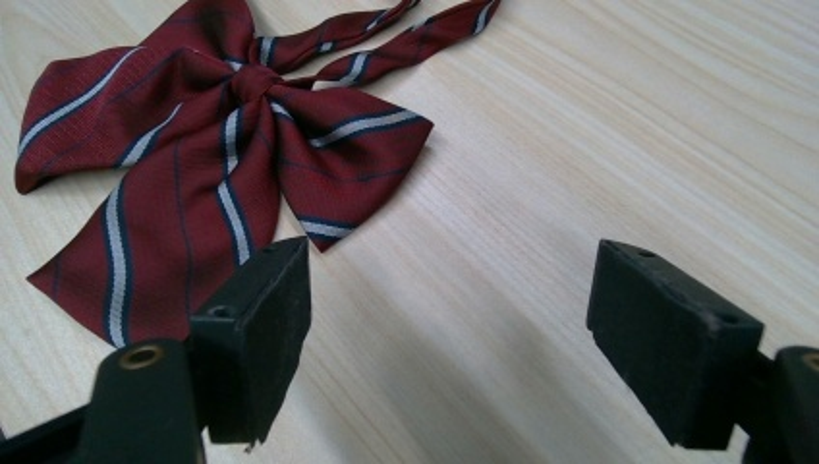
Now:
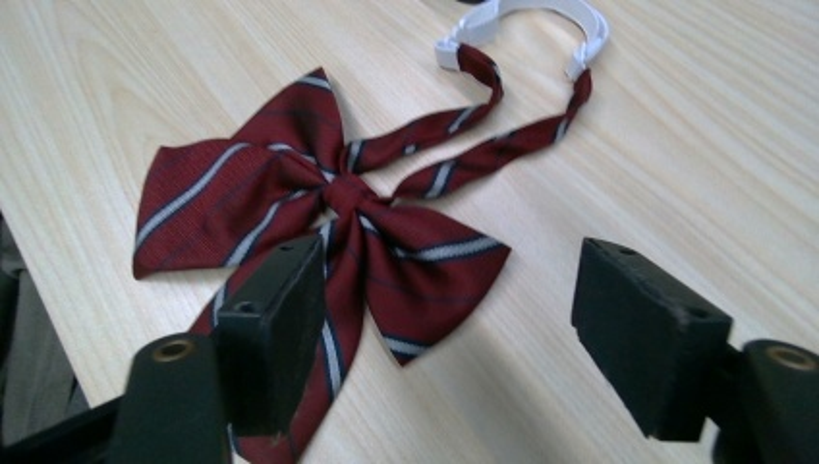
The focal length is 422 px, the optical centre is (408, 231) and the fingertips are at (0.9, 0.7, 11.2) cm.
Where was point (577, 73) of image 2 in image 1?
out of view
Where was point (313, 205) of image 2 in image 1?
[221, 97]
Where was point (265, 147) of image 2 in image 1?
[171, 52]
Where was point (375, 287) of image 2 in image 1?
[289, 170]
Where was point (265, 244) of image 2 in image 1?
[168, 139]
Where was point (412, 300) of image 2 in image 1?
[331, 182]
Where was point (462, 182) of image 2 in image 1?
[384, 73]
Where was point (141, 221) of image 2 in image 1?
[26, 127]
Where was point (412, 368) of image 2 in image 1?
[334, 254]
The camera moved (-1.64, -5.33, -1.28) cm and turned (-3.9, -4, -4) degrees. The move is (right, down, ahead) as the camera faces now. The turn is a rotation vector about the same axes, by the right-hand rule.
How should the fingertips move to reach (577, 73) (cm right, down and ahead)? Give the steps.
In image 1: out of view, so can't triangulate
Depth by eye ≈ 18.6 cm
Right of the camera = (x − centre x) × depth ÷ focal length = (577 − 408) × 18.6 ÷ 422 = 7.4 cm
Down from the camera = (y − centre y) × depth ÷ focal length = (73 − 231) × 18.6 ÷ 422 = -7.0 cm
Offset = (right, down, depth) − fingertips = (7.4, -7.0, 18.6) − (0.9, 0.7, 11.2) = (6.5, -7.7, 7.4) cm
Between the fingers? no
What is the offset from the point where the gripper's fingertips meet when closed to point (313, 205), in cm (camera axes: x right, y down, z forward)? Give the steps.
In image 1: (221, 97)
Lens distortion: small
With the camera's turn undone = (221, 97) rotated by (3.9, 4, 4) degrees = (262, 57)
Parallax in y = 57 − 205 = -148 px
Pixels from centre = 57 − 231 = -174 px
Depth = (focal length × move down − pixels from centre × move ahead) ÷ parallax = (422 × (-5.33) − (-174) × (-1.28)) ÷ (-148) = (-2249.26 − 222.72) ÷ (-148) = -2471.98 ÷ (-148) = 16.7 cm
Right of the camera = (x − centre x) × depth ÷ focal length = (313 − 408) × 16.7 ÷ 422 = -3.8 cm
Down from the camera = (y − centre y) × depth ÷ focal length = (205 − 231) × 16.7 ÷ 422 = -1.0 cm
Offset = (right, down, depth) − fingertips = (-3.8, -1.0, 16.7) − (0.9, 0.7, 11.2) = (-4.7, -1.7, 5.5) cm
Between the fingers? no
